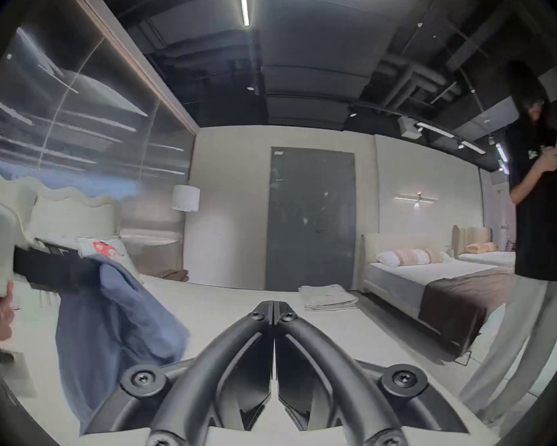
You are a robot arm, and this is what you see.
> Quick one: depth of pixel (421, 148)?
around 294 cm
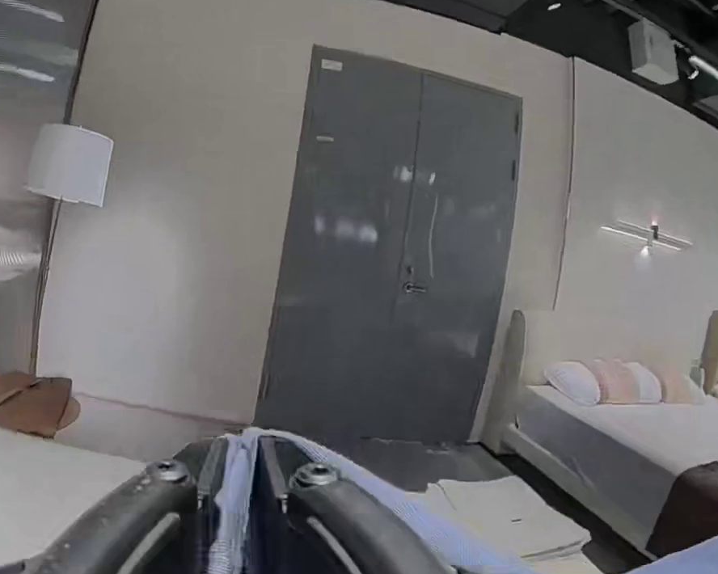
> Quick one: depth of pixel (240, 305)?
around 255 cm
